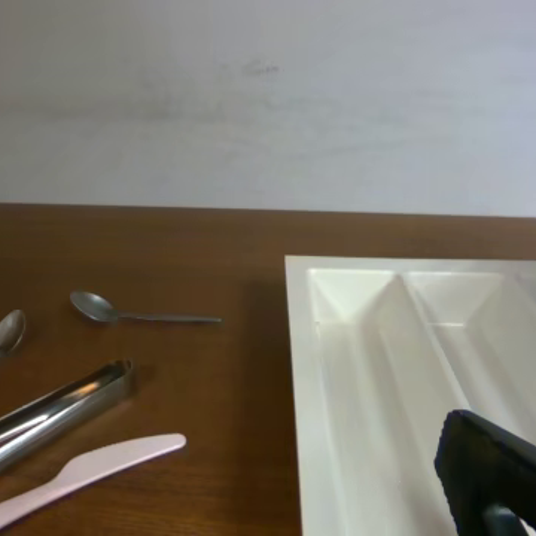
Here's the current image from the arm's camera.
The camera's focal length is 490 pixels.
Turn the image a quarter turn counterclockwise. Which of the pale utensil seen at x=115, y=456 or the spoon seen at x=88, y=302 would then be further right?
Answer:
the pale utensil
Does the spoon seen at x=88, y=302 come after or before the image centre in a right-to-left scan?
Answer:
after
